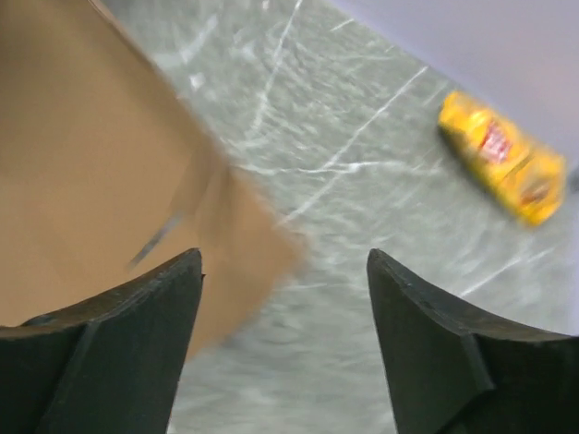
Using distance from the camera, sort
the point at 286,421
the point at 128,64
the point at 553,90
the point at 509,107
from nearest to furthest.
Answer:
the point at 128,64 < the point at 286,421 < the point at 553,90 < the point at 509,107

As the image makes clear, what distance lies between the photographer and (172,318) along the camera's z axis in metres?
0.112

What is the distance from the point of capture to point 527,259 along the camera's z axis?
1.711 ft

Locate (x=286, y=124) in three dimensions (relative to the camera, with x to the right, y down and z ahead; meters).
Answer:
(-0.004, -0.123, 0.479)

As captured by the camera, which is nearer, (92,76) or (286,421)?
(92,76)

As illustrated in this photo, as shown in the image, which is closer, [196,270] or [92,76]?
[196,270]

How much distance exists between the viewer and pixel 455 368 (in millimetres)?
64

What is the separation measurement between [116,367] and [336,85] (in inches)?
20.45

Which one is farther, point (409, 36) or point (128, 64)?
point (409, 36)

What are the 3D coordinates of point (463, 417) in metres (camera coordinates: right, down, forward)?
(0.032, 0.038, 0.067)

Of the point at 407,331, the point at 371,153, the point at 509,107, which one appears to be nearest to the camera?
the point at 407,331

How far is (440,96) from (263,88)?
307 millimetres

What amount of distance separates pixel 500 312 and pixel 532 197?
197 millimetres

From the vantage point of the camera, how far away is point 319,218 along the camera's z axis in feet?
1.449

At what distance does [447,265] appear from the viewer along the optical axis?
47.4 cm

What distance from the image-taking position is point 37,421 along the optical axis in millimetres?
61

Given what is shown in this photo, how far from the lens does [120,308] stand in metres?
0.086

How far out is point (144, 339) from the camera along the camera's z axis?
93mm

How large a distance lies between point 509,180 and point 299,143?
0.316 metres

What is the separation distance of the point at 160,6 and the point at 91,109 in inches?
14.05

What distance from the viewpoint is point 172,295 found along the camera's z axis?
11.2cm

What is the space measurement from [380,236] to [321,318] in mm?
132

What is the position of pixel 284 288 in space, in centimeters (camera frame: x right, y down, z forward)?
(-0.5, 7.8, 39.7)
